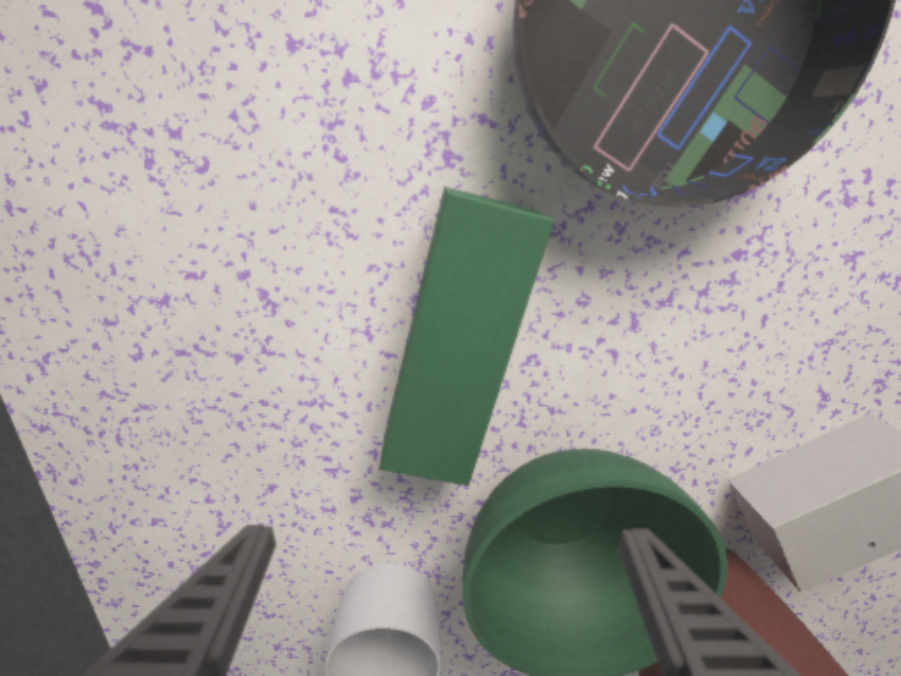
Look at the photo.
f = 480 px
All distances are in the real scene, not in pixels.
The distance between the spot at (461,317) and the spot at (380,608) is 14 cm.
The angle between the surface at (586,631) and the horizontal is 74°.
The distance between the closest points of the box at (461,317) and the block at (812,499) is 13 cm.
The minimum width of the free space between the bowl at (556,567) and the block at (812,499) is 3 cm.
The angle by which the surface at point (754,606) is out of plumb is 4°.
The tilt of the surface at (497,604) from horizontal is 72°.
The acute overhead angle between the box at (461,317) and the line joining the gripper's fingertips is 76°.
